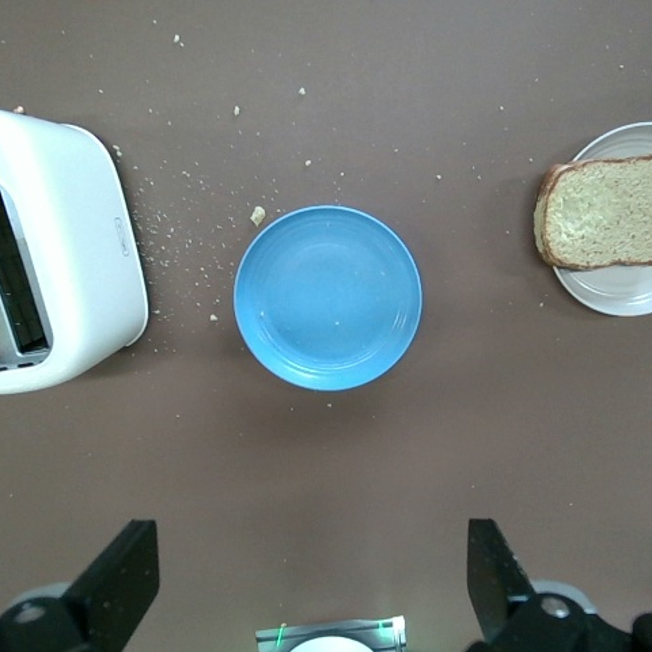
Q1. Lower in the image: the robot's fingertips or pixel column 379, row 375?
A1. In the image, the robot's fingertips appear lower than pixel column 379, row 375.

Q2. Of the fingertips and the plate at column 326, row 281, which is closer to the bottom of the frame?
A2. The fingertips are closer to the bottom edge than the plate at column 326, row 281.

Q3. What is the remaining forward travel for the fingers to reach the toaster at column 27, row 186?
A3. Close to 24.0cm.

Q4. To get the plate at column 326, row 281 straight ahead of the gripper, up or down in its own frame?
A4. In the tool frame, the vertical direction toward the plate at column 326, row 281 is up.

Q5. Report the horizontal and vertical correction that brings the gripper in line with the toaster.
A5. The move is 23.0cm to the left and 15.1cm up.

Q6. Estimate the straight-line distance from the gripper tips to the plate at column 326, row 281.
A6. Estimated at 42.3cm.

